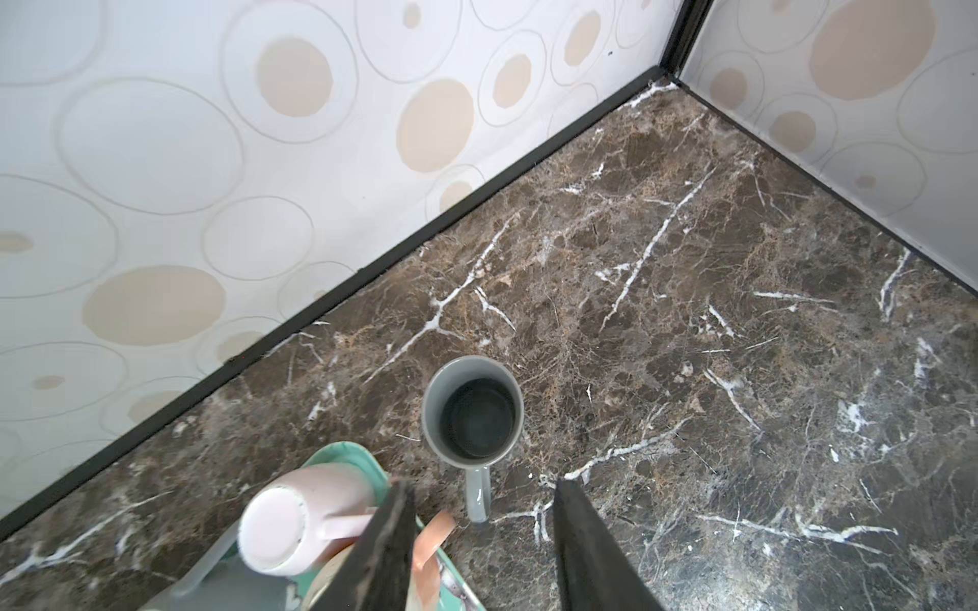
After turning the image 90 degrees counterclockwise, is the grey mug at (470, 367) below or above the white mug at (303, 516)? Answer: above
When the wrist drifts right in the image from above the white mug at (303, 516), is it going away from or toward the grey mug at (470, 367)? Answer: toward
